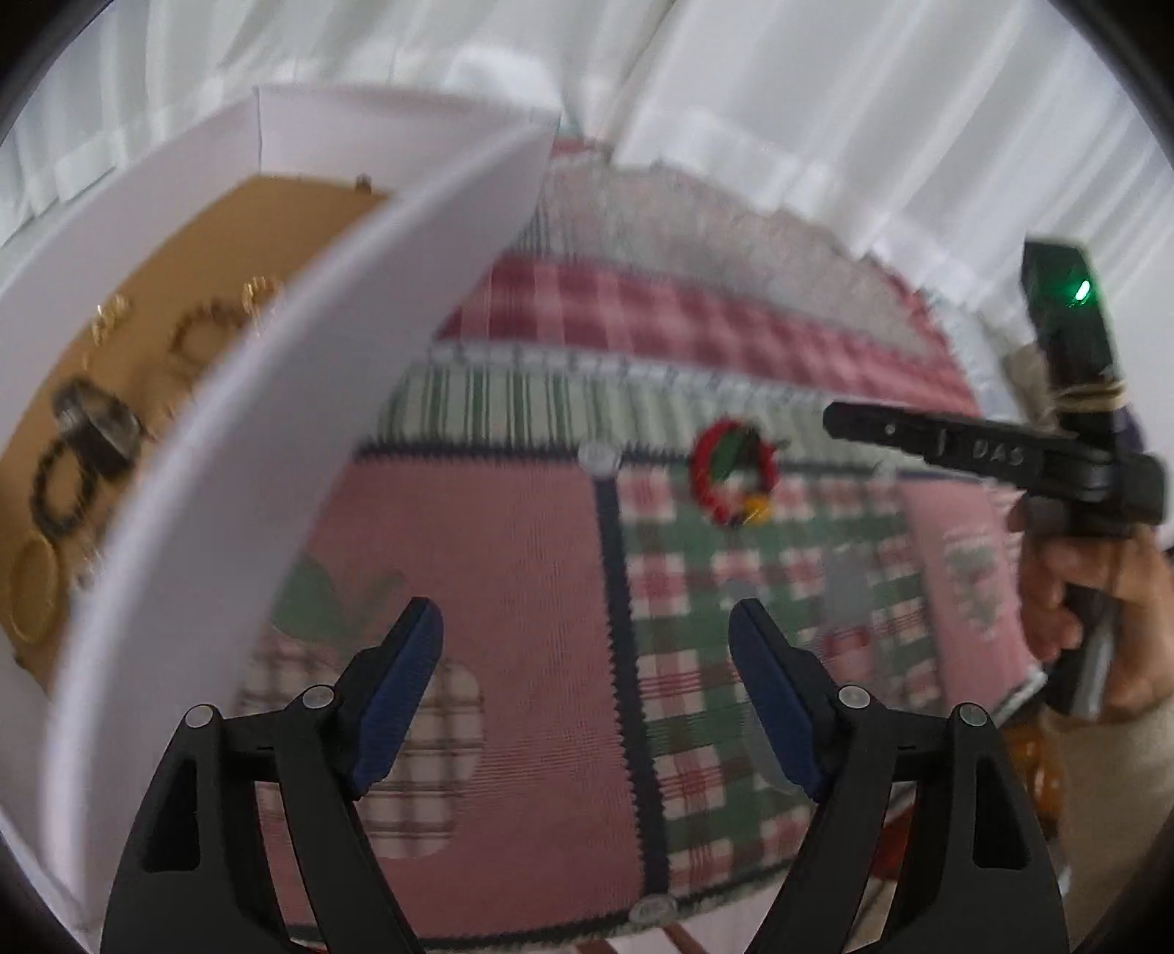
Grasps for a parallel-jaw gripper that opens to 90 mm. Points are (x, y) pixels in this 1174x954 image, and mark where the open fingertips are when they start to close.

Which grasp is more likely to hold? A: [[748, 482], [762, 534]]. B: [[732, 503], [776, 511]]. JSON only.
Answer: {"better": "A", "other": "slips"}

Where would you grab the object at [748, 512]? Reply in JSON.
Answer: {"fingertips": [[745, 481], [763, 534]]}

